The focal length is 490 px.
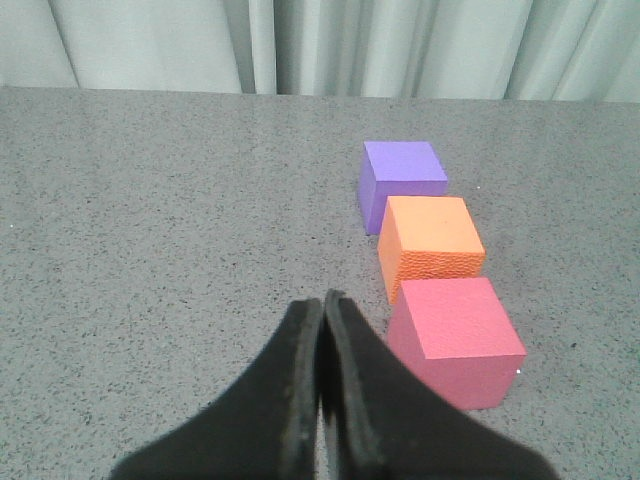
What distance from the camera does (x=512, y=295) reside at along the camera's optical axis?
0.393m

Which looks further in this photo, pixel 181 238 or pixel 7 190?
pixel 7 190

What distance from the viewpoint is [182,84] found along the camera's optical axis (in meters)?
0.620

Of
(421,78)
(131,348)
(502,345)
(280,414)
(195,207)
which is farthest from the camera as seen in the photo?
(421,78)

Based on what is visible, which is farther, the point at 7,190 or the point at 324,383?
the point at 7,190

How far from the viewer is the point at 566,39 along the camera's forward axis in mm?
622

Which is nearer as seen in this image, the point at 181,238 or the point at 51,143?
the point at 181,238

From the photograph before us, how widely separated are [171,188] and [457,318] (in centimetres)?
29.8

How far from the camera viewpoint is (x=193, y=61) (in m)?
0.601

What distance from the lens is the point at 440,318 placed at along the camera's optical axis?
29.5 centimetres

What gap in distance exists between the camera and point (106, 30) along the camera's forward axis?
573mm

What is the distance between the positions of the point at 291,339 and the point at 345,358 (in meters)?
0.013

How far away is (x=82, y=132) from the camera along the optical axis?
535 mm

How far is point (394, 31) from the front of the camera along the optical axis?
60.5cm

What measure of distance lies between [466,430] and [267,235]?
0.369m

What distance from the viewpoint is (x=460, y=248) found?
1.122 ft

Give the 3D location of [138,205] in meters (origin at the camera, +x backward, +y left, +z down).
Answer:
(-0.447, 0.166, -0.011)

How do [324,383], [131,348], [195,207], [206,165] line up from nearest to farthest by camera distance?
[324,383] → [131,348] → [195,207] → [206,165]

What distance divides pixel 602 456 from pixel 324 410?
27.7cm

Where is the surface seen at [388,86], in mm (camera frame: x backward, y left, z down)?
(-651, -90, -174)

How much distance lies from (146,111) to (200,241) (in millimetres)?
240

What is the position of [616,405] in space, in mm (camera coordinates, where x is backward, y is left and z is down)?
(-324, -194, 123)

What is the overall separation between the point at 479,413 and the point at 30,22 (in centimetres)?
59.6
